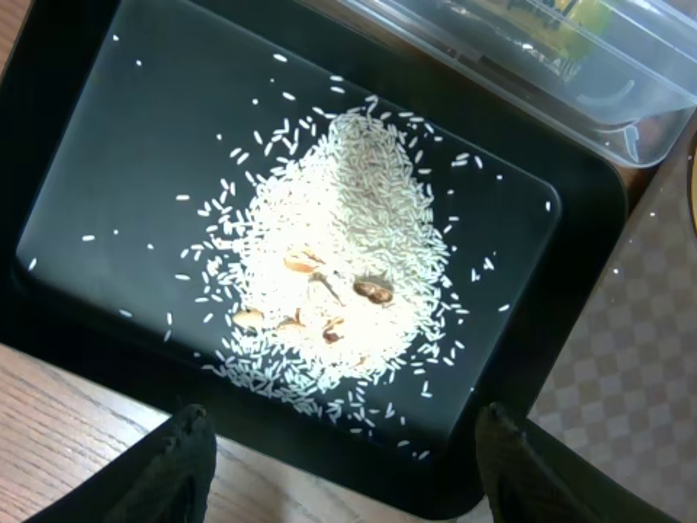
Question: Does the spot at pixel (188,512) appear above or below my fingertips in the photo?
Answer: Below.

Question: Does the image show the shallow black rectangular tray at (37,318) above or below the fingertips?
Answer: Above.

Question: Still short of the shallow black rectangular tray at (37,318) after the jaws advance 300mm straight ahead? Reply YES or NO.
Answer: NO.

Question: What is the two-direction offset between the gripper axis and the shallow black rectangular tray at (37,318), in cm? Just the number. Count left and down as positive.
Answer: 14.9, 5.4

